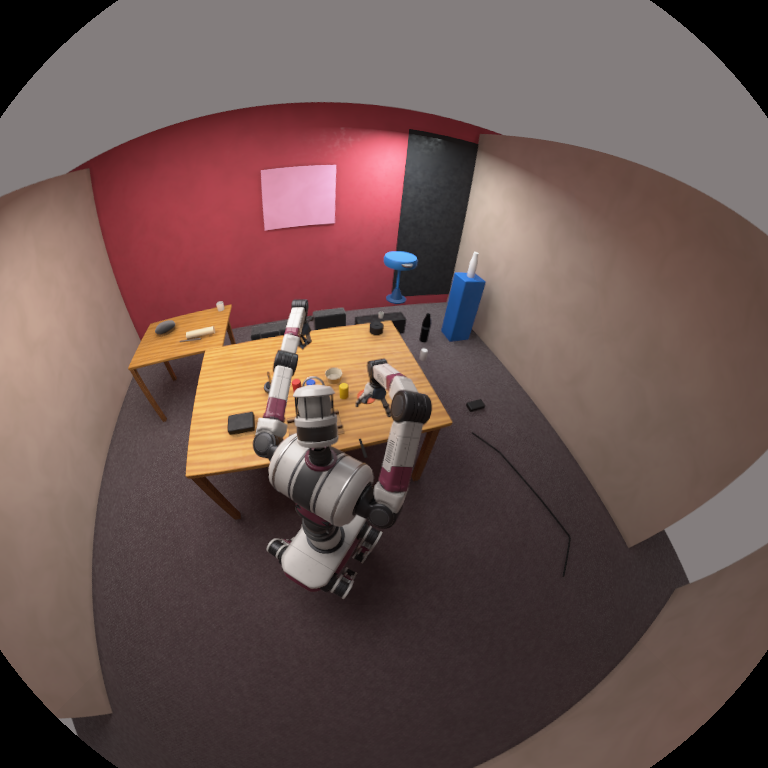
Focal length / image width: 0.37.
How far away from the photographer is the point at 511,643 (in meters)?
1.19

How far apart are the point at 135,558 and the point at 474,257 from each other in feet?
14.05

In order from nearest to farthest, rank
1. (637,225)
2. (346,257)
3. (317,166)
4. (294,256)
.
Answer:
(637,225) → (317,166) → (294,256) → (346,257)

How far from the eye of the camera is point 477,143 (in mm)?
2471

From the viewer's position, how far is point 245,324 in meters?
3.37

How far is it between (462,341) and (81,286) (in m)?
4.52

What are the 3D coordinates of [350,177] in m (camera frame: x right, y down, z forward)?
(-0.368, -2.269, 2.503)

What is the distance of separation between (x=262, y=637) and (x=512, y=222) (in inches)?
166.45

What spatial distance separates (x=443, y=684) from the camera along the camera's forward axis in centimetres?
100.7

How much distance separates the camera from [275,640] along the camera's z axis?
1.15m

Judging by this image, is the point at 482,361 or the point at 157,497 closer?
the point at 157,497

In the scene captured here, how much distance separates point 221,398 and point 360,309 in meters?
2.61

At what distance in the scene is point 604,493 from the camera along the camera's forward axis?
1935 millimetres

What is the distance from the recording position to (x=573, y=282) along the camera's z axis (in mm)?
2011

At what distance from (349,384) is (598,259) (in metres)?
2.24

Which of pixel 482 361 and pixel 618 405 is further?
pixel 482 361

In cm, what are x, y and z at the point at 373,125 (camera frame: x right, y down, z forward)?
(-11.2, -275.8, 210.8)

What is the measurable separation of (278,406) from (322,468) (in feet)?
1.08

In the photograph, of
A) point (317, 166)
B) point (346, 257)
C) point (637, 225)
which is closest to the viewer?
point (637, 225)

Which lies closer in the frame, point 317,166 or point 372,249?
point 317,166

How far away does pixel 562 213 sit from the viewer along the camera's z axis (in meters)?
1.87

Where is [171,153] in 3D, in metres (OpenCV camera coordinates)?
(-2.153, -2.335, 1.564)

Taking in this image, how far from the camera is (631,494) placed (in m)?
1.64
